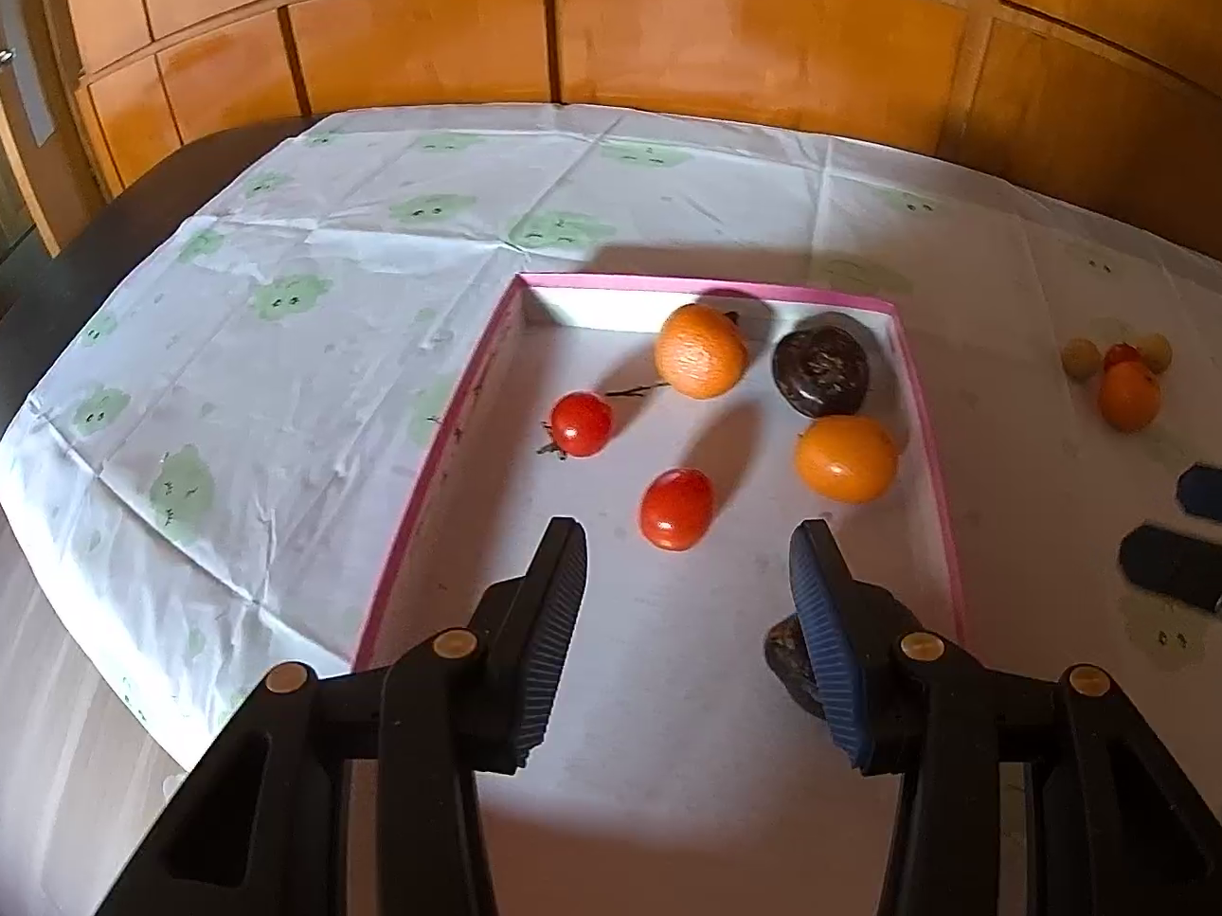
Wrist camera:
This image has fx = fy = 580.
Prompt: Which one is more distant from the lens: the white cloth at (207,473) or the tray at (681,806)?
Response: white cloth

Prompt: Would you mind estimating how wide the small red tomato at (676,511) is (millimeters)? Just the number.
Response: 26

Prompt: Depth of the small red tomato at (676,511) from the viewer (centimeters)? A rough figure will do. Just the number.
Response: 20

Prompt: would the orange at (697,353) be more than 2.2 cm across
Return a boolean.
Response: True

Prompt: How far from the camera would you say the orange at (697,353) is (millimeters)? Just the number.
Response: 235

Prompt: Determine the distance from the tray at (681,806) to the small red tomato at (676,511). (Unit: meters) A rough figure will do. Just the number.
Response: 0.10

